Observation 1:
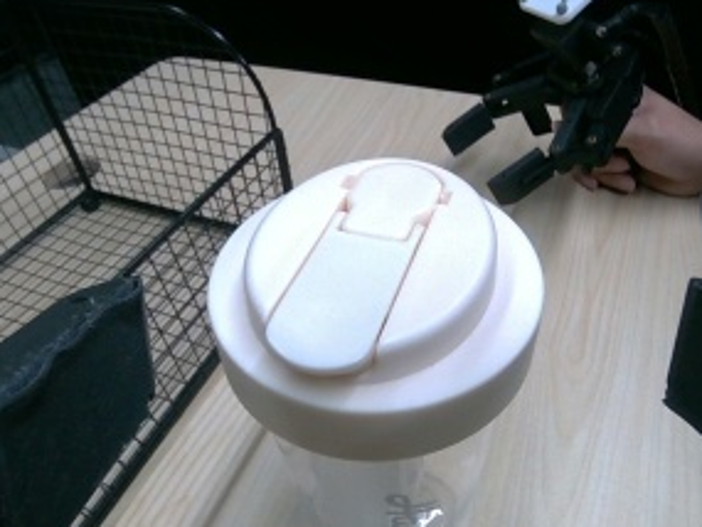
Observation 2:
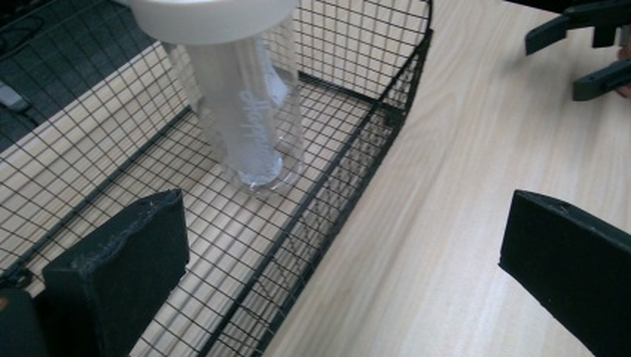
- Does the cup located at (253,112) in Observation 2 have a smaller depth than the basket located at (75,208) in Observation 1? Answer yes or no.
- Yes.
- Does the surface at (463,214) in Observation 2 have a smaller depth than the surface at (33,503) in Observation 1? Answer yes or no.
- No.
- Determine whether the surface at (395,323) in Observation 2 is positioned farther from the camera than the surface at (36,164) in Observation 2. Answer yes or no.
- No.
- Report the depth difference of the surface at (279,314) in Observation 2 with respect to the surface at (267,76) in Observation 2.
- 55 millimetres.
